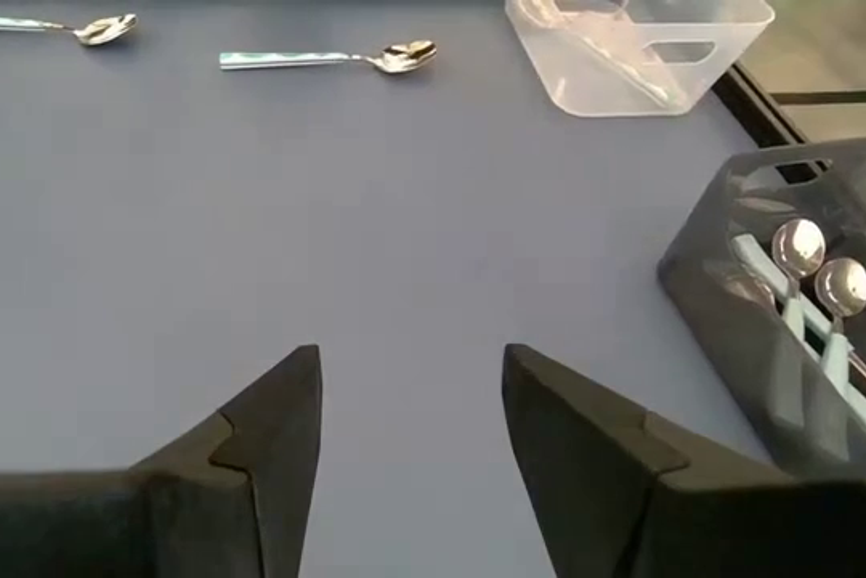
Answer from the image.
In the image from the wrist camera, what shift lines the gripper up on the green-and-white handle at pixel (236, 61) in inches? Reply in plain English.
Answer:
To point right at the green-and-white handle at pixel (236, 61), I need to shift 4.4 in left and 3.2 in up.
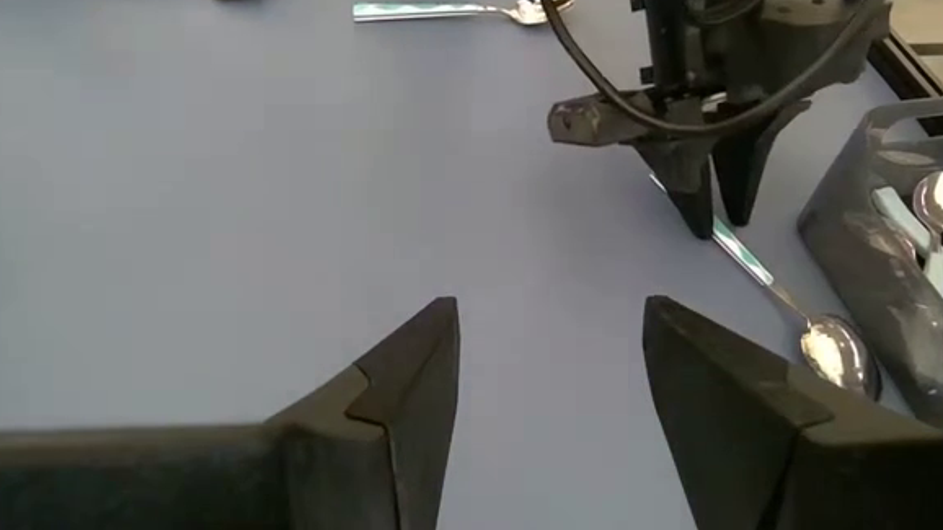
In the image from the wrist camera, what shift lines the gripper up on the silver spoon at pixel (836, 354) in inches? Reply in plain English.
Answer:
To point right at the silver spoon at pixel (836, 354), I need to shift 6.8 in right and 4.0 in down.
